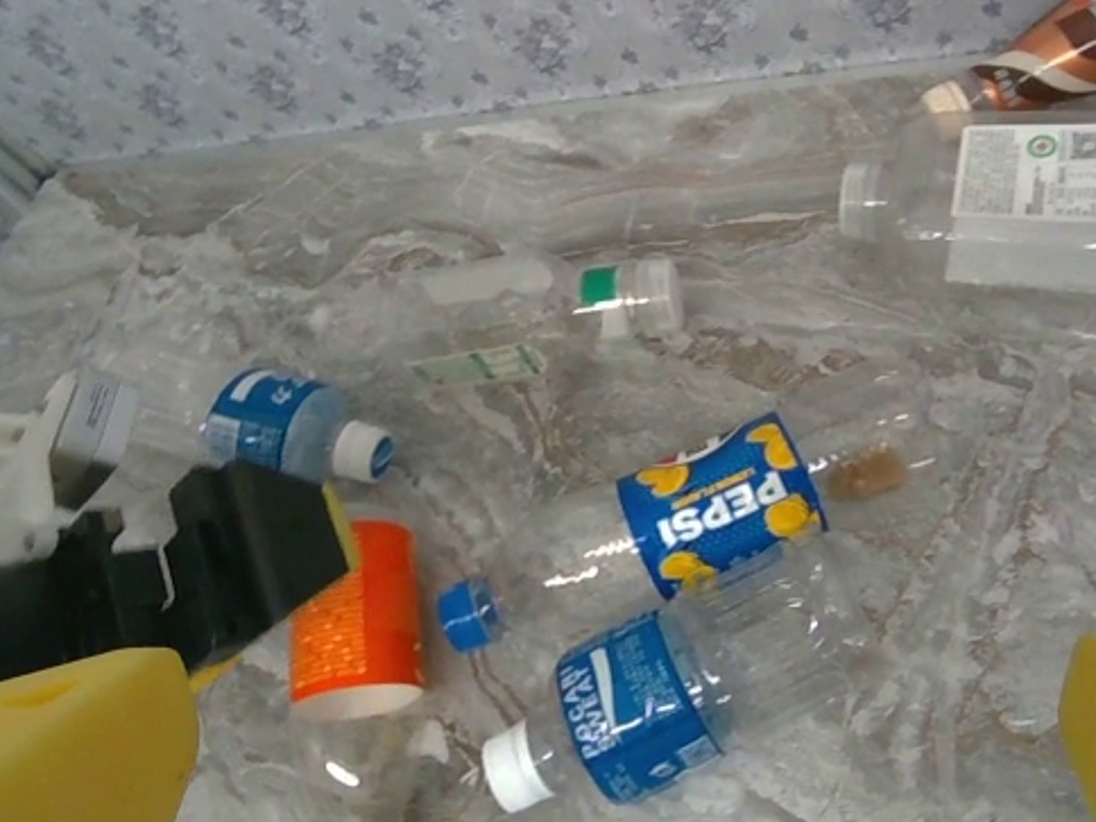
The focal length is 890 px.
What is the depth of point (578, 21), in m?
0.589
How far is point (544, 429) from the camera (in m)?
0.480
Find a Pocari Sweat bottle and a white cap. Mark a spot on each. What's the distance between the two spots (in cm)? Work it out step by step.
Pocari Sweat bottle: pixel (664, 694), depth ≈ 32.3 cm
White cap: pixel (512, 777), depth ≈ 34.0 cm
Offset in the image plane ≈ 7.0 cm
Depth offset = 34.0 − 32.3 = 1.7 cm
Distance = √(offset in the image plane² + depth offset²) = √(7.0² + 1.7²) = 7.2 cm
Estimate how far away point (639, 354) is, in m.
0.489
